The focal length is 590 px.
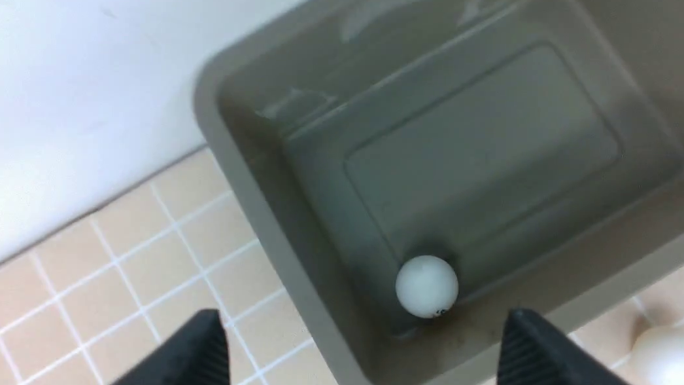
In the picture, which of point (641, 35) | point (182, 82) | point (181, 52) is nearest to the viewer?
point (181, 52)

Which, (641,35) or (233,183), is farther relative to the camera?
(641,35)

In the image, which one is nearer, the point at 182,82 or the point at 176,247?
the point at 182,82

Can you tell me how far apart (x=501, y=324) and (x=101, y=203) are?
284mm

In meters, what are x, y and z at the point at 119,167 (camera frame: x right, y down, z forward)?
(-0.146, -0.017, 0.392)

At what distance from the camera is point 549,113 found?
1.346ft

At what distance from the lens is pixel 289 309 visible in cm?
39.7

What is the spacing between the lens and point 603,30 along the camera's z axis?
0.415 metres

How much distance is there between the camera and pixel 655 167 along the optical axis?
40.1 cm

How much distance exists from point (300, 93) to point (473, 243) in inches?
5.99

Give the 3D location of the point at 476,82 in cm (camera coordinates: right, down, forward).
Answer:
(9.5, -7.7, 41.6)

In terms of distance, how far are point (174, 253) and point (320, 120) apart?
0.136 metres

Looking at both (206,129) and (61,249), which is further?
(61,249)

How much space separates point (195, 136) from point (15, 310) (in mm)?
171

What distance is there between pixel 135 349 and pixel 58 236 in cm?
9.7

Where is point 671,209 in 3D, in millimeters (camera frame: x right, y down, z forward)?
(201, 10, 358)

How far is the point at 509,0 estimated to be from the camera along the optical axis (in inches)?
16.45

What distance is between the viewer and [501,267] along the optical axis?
1.288ft

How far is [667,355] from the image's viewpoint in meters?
0.347

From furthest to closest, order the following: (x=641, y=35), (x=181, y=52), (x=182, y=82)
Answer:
(x=641, y=35), (x=182, y=82), (x=181, y=52)

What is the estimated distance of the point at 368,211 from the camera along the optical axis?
1.324 feet

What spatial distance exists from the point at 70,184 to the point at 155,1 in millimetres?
160

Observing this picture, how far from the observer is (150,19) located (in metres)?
0.279
